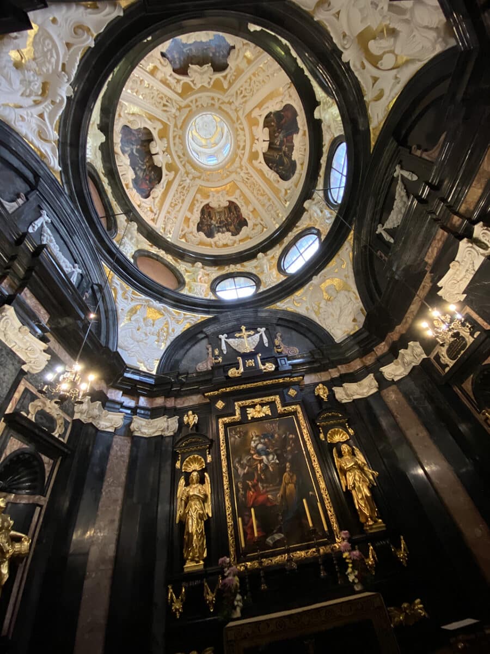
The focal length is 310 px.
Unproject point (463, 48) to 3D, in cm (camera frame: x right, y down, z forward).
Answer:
(377, -482, 532)

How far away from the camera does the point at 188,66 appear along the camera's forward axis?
1221 cm

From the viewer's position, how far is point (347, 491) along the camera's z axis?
8.16 m

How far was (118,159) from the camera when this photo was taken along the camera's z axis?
11.7 m

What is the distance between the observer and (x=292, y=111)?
40.0ft

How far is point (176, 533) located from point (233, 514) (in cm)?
150

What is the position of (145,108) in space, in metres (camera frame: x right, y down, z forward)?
(-3.99, -8.76, 12.38)

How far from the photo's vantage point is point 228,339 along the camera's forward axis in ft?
40.5

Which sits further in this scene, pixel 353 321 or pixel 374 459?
pixel 353 321

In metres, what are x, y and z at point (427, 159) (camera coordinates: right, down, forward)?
(4.11, -3.75, 6.92)

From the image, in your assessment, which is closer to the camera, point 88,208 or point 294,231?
point 88,208

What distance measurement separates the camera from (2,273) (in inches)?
236

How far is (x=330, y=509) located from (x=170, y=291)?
929 cm

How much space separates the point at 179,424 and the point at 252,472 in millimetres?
2911

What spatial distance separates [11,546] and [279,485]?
5.86 m

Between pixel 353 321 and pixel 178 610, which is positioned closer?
pixel 178 610

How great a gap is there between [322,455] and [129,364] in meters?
6.86

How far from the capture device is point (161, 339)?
39.5 feet

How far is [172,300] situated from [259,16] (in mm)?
9449

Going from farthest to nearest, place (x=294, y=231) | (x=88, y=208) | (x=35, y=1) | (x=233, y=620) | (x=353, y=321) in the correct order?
(x=294, y=231) > (x=353, y=321) > (x=88, y=208) > (x=233, y=620) > (x=35, y=1)

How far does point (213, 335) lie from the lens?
12.5 meters

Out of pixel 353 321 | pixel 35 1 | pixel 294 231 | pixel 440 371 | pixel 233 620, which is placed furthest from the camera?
pixel 294 231

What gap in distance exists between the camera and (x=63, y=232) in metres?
8.23
